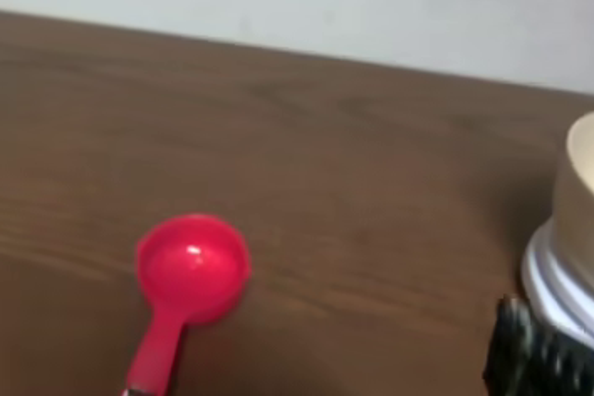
Operator: How far apart are the fingertips and the scale at 586,321 in mm?
Robot: 291
